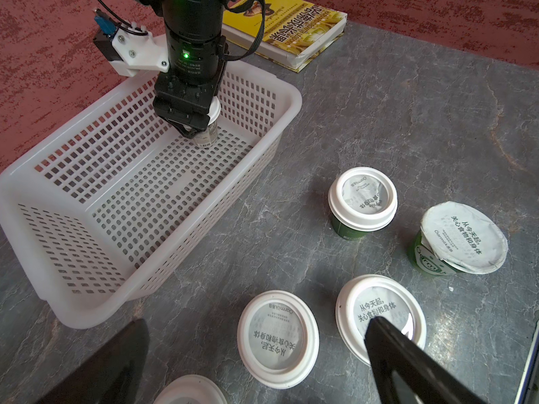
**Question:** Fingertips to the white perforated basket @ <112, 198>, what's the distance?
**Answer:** Distance is 15 inches.

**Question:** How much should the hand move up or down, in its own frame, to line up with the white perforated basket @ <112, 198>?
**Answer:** Move the gripper 3 inches down.

